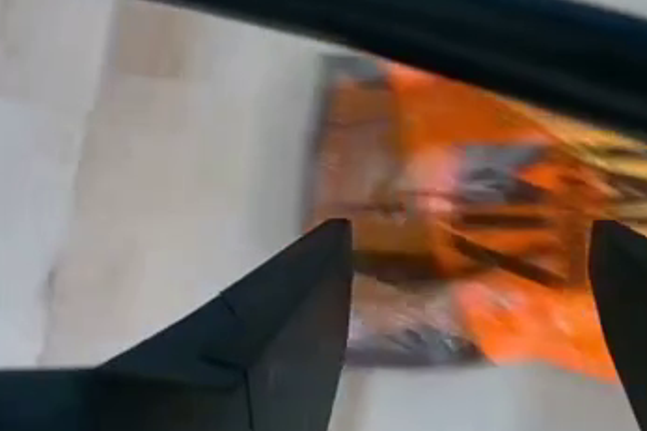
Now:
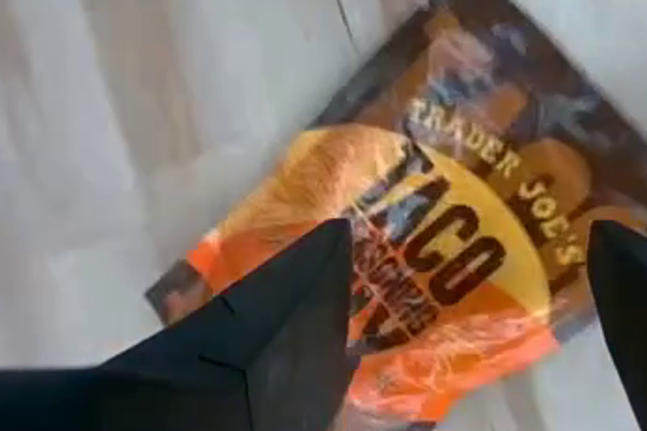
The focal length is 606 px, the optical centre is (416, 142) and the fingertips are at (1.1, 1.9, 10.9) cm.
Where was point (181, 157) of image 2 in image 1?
[155, 74]
